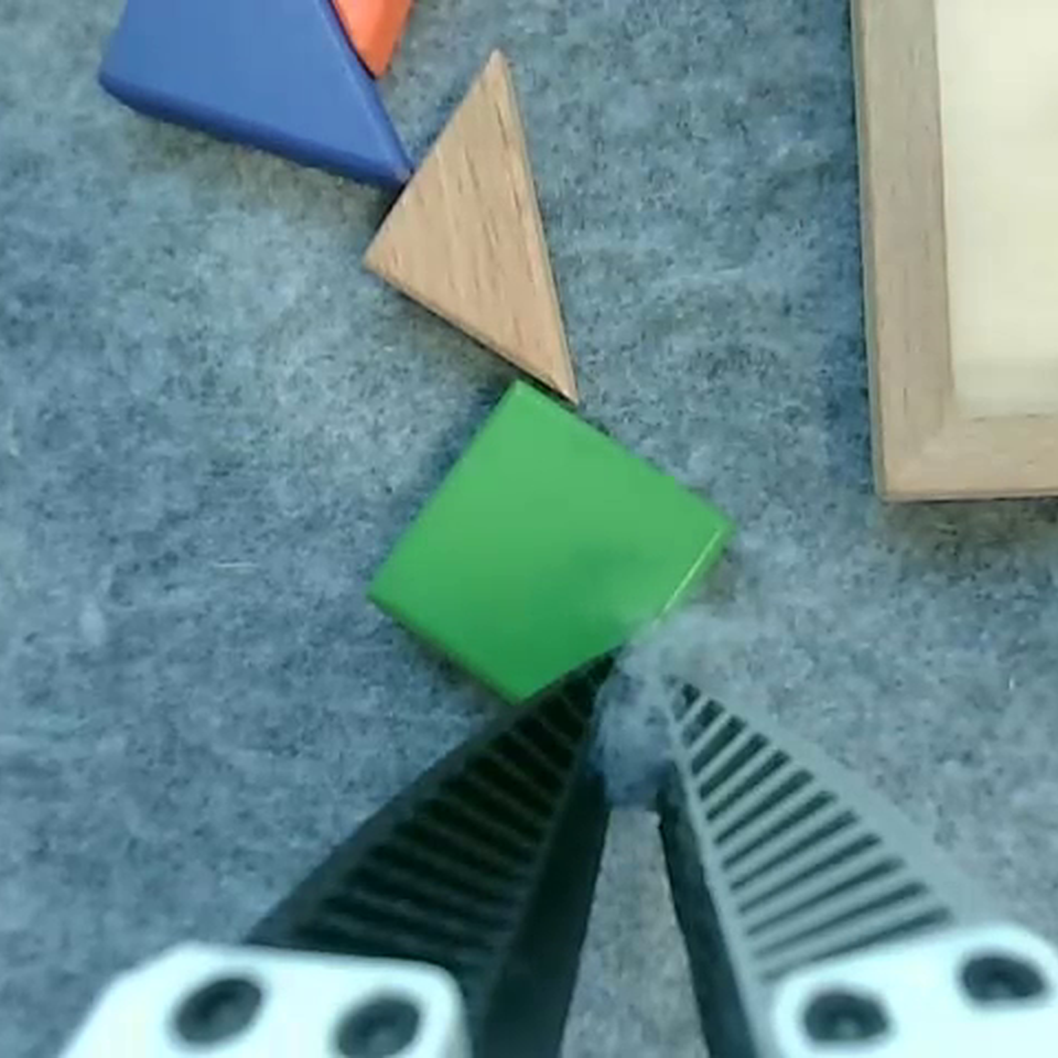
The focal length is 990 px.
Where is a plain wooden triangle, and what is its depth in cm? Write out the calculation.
Position in the image: (481, 236)
Edges: (364, 262), (541, 225)
Size in the image = √((541 − 364)² + (262 − 225)²) = 181 px
Physical size ≈ 2.5 cm
Distance from the camera = focal length × physical size ÷ size in the image = 990 × 2.5 ÷ 181 = 13.7 cm
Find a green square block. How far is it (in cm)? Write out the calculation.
Position in the image: (547, 571)
Edges: (468, 670), (626, 453)
Size in the image = √((626 − 468)² + (670 − 453)²) = 268 px
Physical size ≈ 3.5 cm
Distance from the camera = focal length × physical size ÷ size in the image = 990 × 3.5 ÷ 268 = 12.9 cm
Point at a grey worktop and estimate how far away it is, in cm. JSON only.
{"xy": [144, 662], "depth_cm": 14.1}
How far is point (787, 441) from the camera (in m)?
0.138
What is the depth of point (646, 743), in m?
0.111
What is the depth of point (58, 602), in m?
0.142
